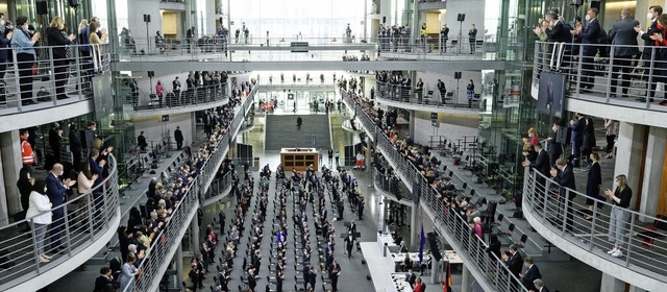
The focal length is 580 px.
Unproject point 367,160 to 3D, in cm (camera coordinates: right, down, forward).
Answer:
(187, 78, 3212)

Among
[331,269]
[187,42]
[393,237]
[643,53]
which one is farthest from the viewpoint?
[187,42]

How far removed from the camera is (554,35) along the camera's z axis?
26.7 ft

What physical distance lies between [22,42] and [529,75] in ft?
36.3

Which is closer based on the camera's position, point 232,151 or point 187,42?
point 187,42

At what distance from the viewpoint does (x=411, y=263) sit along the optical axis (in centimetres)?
1634

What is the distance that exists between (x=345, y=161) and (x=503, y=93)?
18362 millimetres

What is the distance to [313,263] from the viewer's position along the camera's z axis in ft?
59.3

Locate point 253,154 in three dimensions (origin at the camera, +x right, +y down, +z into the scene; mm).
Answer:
(-5015, 557, 36531)

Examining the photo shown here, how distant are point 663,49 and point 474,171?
34.0 ft

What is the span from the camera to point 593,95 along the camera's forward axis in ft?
24.4

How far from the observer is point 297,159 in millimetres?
31250

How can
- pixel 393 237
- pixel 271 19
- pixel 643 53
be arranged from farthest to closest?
pixel 271 19 > pixel 393 237 > pixel 643 53

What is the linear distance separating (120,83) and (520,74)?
11.4m

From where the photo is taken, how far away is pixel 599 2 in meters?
11.6

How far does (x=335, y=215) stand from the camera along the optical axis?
75.9 feet

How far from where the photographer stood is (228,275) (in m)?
15.7

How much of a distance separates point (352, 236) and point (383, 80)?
362 inches

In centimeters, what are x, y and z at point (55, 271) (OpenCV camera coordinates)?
(-293, 132, 612)

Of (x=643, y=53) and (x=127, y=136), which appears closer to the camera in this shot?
(x=643, y=53)

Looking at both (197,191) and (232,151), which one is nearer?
(197,191)

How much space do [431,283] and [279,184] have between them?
41.8 feet

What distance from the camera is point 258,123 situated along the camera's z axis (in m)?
44.7
